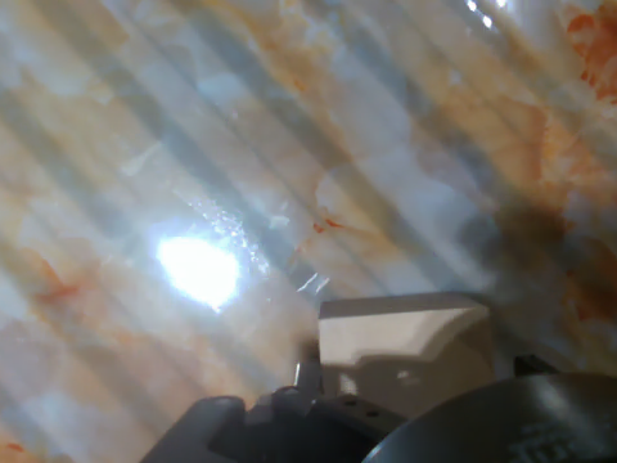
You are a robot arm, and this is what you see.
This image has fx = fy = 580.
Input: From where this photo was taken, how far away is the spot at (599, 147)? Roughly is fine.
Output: Roughly 256 mm.
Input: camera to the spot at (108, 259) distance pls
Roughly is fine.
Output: Roughly 259 mm.
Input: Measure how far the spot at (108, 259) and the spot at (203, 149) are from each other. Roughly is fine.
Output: Roughly 64 mm.
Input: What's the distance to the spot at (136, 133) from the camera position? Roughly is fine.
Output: Roughly 260 mm.
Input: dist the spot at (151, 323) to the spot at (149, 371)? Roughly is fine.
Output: Roughly 21 mm.
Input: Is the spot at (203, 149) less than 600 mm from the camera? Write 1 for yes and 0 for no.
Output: 1
